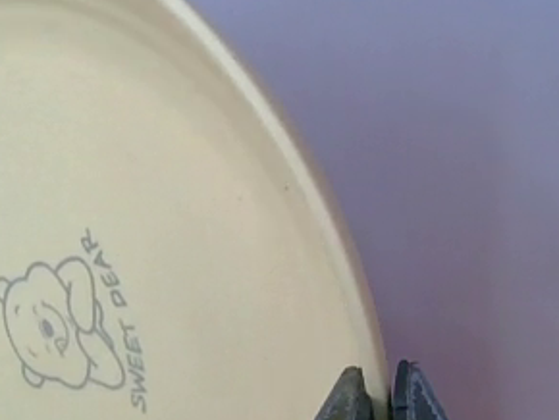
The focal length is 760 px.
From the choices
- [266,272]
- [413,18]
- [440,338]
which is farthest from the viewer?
[440,338]

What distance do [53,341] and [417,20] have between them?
0.146m

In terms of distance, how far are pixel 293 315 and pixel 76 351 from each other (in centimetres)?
6.6

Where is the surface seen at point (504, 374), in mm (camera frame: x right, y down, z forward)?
(114, 84, 368)

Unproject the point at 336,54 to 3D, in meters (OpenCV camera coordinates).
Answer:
(0.020, -0.051, 0.257)

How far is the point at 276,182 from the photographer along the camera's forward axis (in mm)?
148

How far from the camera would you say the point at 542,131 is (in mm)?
268

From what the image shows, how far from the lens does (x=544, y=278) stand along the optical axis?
31.9 centimetres

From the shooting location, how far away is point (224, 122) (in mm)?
153

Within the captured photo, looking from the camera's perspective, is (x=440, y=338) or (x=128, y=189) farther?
(x=440, y=338)

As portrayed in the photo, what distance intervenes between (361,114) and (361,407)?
17.0 centimetres

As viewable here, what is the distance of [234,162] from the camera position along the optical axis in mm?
154

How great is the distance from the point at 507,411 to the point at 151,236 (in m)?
0.284

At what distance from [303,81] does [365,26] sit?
0.030 metres

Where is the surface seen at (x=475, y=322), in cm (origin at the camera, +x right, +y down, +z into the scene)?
(9.1, 5.3, 34.3)

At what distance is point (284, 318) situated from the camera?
0.510 feet

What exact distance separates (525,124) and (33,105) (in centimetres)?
16.6

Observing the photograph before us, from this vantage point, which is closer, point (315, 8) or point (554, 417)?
point (315, 8)

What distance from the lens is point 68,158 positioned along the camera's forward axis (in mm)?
180

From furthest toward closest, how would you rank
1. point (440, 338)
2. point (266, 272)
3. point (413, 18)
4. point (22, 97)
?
point (440, 338) > point (413, 18) > point (22, 97) > point (266, 272)

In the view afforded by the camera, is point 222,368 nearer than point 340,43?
Yes

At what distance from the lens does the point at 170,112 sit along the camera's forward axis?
161mm

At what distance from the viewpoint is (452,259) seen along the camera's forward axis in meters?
0.316
